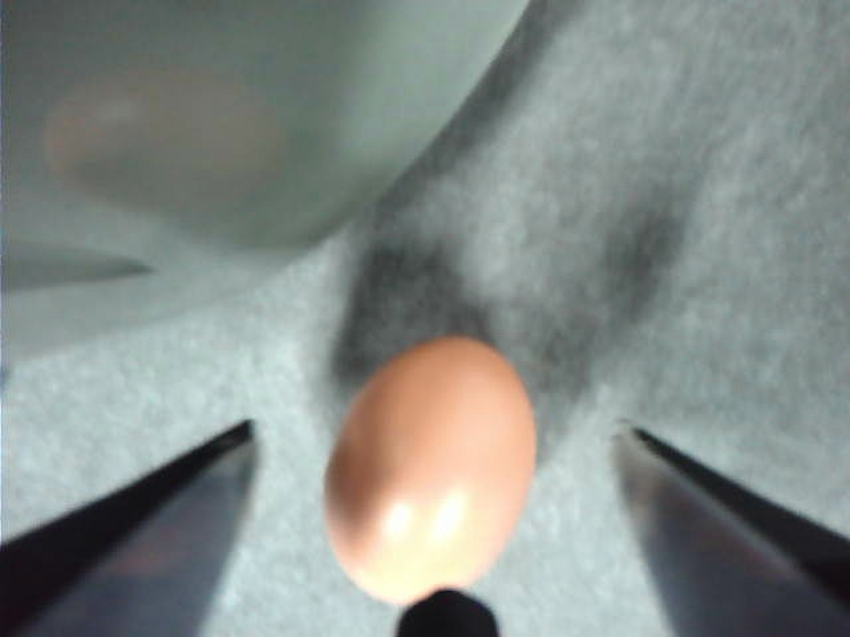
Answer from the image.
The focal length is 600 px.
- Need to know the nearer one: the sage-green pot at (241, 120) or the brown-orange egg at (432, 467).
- It's the sage-green pot.
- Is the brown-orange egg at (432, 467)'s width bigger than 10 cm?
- no
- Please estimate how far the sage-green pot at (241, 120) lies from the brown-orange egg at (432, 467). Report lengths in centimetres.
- Somewhere around 8.1 cm.
